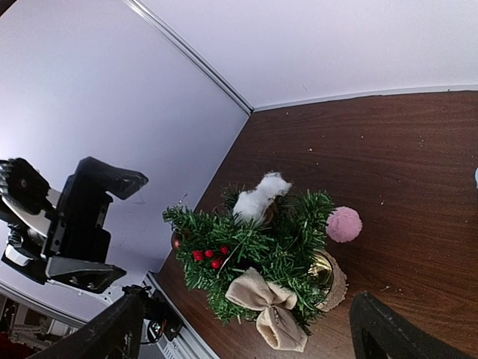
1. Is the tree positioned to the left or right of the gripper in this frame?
right
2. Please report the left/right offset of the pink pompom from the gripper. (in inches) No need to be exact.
right: 6
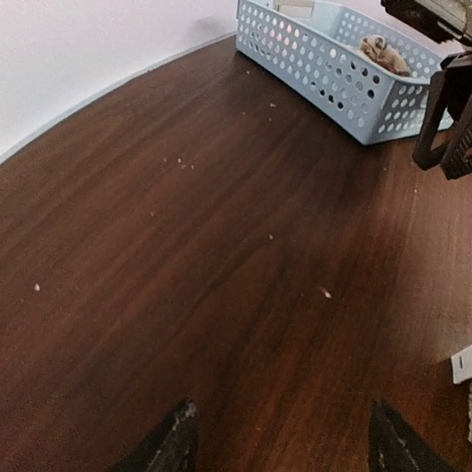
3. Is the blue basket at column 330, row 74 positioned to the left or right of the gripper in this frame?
right
